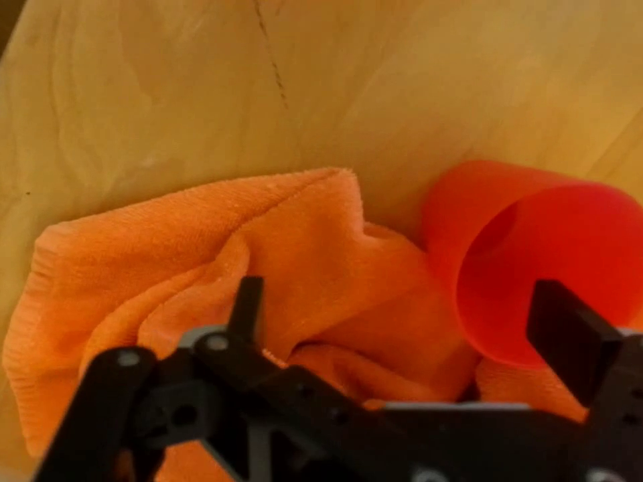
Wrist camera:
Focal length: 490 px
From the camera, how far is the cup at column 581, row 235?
22.3cm
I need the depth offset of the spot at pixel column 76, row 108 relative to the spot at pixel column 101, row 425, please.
14.2cm
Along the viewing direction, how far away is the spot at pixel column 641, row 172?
26.7cm
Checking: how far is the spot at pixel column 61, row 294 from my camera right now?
25.5cm
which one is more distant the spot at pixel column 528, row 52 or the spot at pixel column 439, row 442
the spot at pixel column 528, row 52
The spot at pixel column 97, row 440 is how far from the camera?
8.2cm
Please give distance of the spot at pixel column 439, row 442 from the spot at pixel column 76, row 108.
21.9cm
